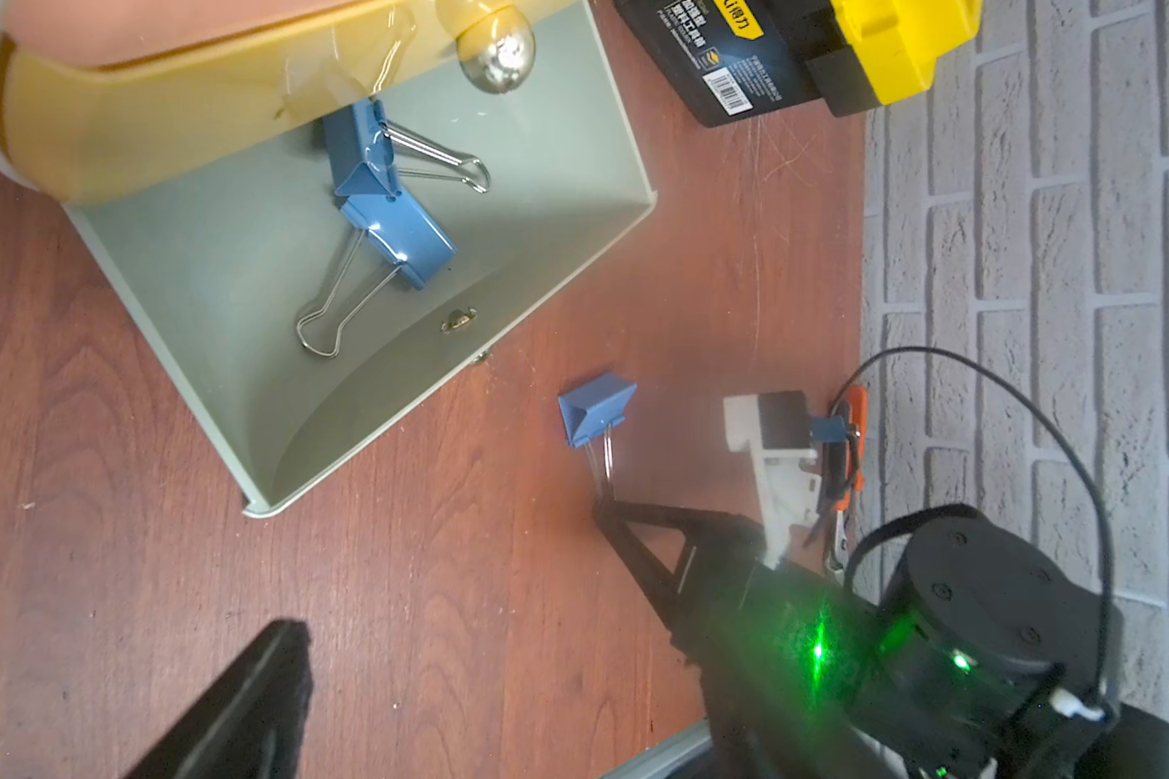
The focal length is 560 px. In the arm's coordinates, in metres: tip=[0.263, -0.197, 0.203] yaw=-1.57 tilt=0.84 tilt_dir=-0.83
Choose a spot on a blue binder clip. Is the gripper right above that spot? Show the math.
Blue binder clip: at (392, 222)
Spot straight below the gripper: (230, 457)
Gap right in the image ≈ 0.056 m
Gap up in the image ≈ 0.097 m
Image right, in the arm's axes = (cos(yaw), sin(yaw)) = (cos(-1.57), sin(-1.57)) = (0.001, -1.000)
Image up, in the arm's axes = (-sin(yaw), cos(yaw)) = (1.000, 0.001)
Move = gap right × image right + gap up × image up = 0.056 × (0.001, -1.000) + 0.097 × (1.000, 0.001) = (0.097, -0.056) m
Target = tip + move = (0.263, -0.197) + (0.097, -0.056) = (0.360, -0.253) m
Length of the move = √(0.097² + (-0.056)²) = 0.112 m
Lined up (within 0.02 m)? 0.112 ≥ 0.02, so no
